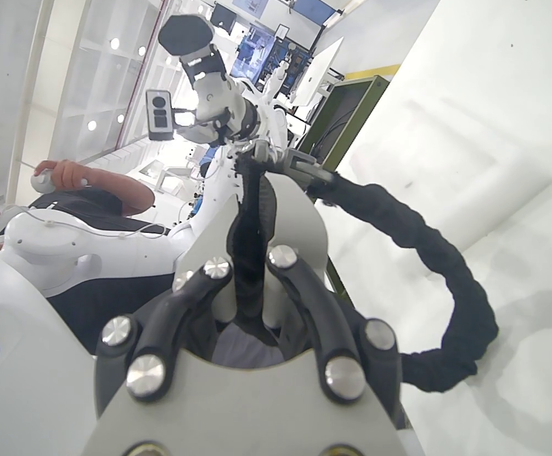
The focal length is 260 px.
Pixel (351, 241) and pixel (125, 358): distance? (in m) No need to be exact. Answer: 0.46 m
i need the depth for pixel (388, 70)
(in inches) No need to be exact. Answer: 93 in
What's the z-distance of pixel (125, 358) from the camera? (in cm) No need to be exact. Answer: 6 cm
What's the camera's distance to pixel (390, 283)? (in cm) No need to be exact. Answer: 37 cm
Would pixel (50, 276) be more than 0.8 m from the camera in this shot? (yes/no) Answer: no
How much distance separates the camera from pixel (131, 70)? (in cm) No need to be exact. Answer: 503 cm
